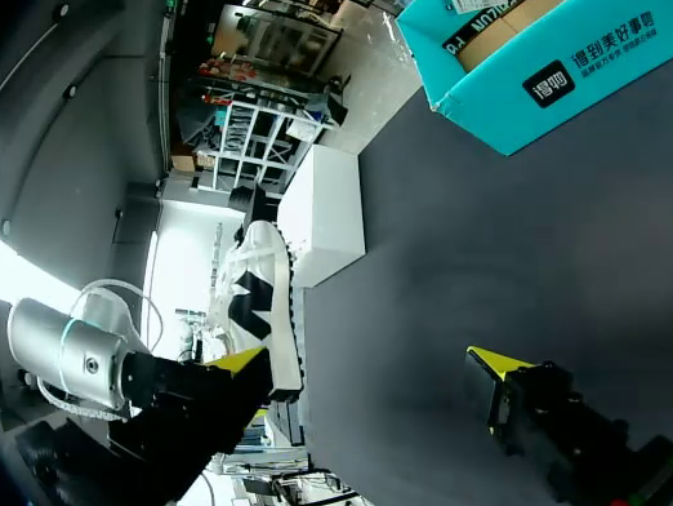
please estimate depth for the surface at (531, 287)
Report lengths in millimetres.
Around 270 millimetres.
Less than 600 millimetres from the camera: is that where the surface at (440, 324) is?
yep
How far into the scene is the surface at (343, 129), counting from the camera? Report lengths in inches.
Roughly 117.9 inches from the viewpoint.
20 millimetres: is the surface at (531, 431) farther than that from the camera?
yep
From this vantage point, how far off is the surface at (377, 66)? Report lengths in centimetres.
Maybe 245.7 centimetres.
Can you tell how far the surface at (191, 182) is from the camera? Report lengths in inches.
The depth is 179.5 inches.
